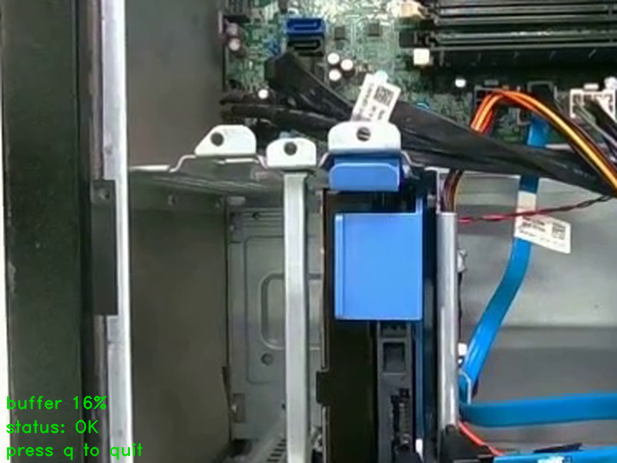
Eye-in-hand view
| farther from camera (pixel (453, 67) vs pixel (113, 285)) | Pixel (453, 67) |
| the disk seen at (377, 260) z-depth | 16 centimetres |
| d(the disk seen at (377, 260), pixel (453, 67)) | 16 centimetres |
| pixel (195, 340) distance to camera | 27 centimetres |
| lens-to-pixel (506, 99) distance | 26 centimetres |
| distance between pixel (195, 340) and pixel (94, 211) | 12 centimetres |
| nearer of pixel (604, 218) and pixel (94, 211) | Pixel (94, 211) |
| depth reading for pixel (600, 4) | 28 centimetres |
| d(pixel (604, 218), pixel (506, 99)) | 9 centimetres |
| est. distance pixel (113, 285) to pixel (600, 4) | 24 centimetres |
